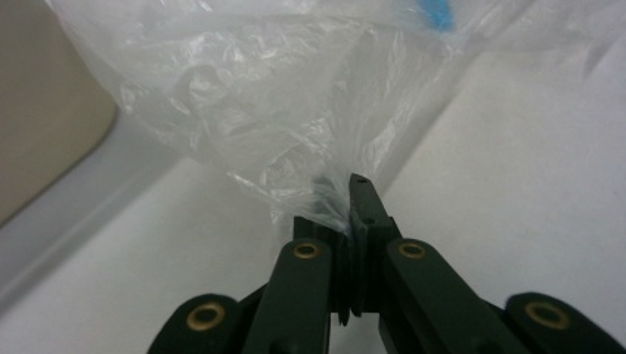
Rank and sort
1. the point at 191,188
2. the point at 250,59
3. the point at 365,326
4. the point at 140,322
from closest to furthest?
the point at 365,326 → the point at 140,322 → the point at 191,188 → the point at 250,59

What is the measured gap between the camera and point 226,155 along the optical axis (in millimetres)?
127

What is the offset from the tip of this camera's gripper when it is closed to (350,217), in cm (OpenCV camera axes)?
(0.1, 0.4, -2.3)

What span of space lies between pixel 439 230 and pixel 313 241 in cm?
6.4

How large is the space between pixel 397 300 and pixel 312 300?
0.062ft

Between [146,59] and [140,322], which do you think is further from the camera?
[146,59]

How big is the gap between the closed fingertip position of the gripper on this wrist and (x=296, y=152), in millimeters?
25

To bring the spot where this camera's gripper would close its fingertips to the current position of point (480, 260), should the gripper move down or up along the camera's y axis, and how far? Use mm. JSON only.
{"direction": "down", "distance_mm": 22}

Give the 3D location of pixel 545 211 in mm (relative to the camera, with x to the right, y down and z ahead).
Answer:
(89, 13, 121)

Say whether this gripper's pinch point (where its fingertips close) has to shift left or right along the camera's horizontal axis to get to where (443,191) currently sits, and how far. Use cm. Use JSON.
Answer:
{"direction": "right", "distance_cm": 4.2}

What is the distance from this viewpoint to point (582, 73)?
0.147m

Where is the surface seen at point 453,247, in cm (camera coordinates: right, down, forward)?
(5.2, 2.6, 11.7)

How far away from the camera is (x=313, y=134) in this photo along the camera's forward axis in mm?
126

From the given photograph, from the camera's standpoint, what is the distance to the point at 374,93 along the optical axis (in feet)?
0.462

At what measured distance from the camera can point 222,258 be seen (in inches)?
4.77

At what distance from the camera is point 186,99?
14.5cm

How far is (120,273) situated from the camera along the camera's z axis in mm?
121

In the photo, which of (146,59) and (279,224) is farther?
(146,59)

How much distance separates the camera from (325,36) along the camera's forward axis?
0.527 ft

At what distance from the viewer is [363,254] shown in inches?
3.13

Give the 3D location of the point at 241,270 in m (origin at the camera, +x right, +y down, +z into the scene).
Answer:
(-0.026, 0.035, 0.119)

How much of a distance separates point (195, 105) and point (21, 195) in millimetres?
78

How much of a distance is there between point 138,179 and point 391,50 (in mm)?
130

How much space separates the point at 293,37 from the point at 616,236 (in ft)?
0.520

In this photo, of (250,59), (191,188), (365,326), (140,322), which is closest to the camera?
(365,326)

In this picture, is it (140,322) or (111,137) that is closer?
(140,322)

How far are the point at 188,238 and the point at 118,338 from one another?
0.040 metres
